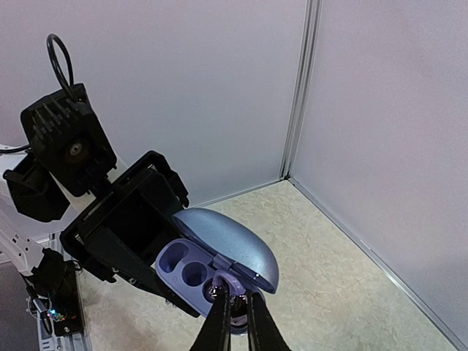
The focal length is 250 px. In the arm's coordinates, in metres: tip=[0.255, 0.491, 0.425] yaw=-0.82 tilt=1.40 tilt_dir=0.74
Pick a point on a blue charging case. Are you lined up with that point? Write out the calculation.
Blue charging case: at (216, 243)
Where the gripper would land if lowered vertically: (236, 313)
Gap right in the image: about -0.009 m
Gap up in the image: about 0.021 m
Image right, in the arm's axes = (cos(yaw), sin(yaw)) = (cos(-0.82), sin(-0.82)) = (0.682, -0.731)
Image up, in the arm's axes = (-sin(yaw), cos(yaw)) = (0.731, 0.682)
Move = gap right * image right + gap up * image up = -0.009 * (0.682, -0.731) + 0.021 * (0.731, 0.682) = (0.009, 0.021) m
New position = tip + move = (0.255, 0.491) + (0.009, 0.021) = (0.264, 0.512) m
Distance to move = sqrt(0.009^2 + 0.021^2) = 0.023 m
Lined up (within 0.02 m)? 0.023 >= 0.02, so no
